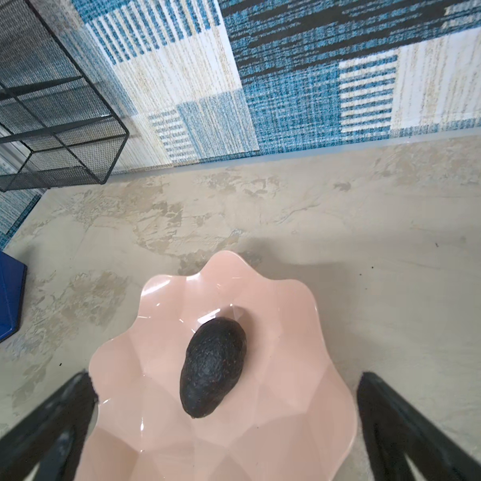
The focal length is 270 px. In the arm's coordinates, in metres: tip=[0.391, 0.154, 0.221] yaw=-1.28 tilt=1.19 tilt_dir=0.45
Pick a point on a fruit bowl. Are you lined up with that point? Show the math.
Fruit bowl: at (279, 431)
Where the gripper would land if it went straight down: (299, 440)
Gap right in the picture ≈ -0.019 m
Gap up in the picture ≈ 0.008 m
Picture right, in the arm's axes = (cos(yaw), sin(yaw)) = (cos(-1.28), sin(-1.28)) = (0.287, -0.958)
Picture up, in the arm's axes = (-sin(yaw), cos(yaw)) = (0.958, 0.287)
Move = gap right × picture right + gap up × picture up = -0.019 × (0.287, -0.958) + 0.008 × (0.958, 0.287) = (0.002, 0.020) m
Goal = tip + move = (0.391, 0.154) + (0.002, 0.020) = (0.393, 0.174) m
Distance to move = √(0.002² + 0.020²) = 0.02010 m
Lined up (within 0.02 m)? 0.02010 ≥ 0.02, so no
